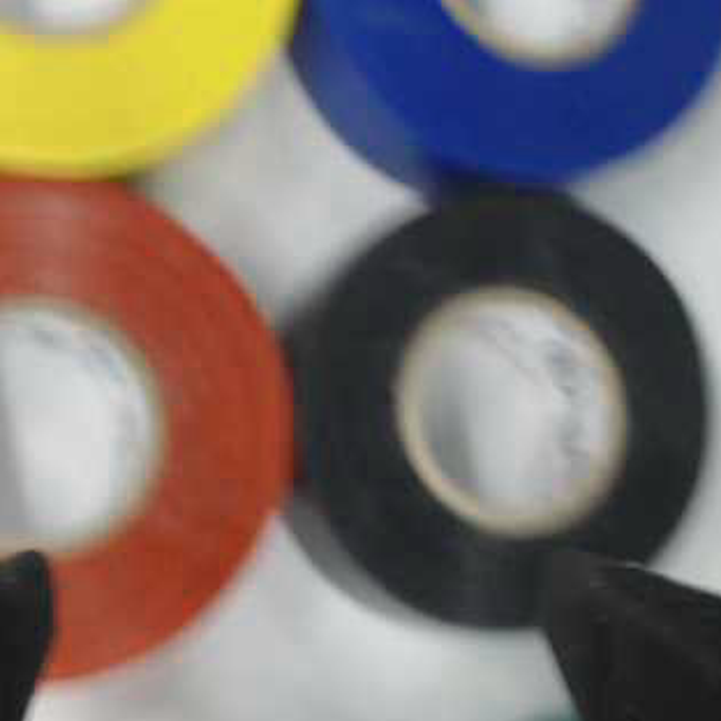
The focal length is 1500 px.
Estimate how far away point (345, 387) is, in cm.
22.3
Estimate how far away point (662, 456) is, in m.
0.237
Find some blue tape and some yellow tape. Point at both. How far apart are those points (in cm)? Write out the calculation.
Blue tape: pixel (424, 100), depth ≈ 22.5 cm
Yellow tape: pixel (109, 100), depth ≈ 21.2 cm
Difference in the image plane ≈ 4.6 cm
Depth difference = 22.5 − 21.2 = 1.3 cm
Straight-line distance = √(difference in the image plane² + depth difference²) = √(4.6² + 1.3²) = 4.8 cm
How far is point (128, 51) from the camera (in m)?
0.213
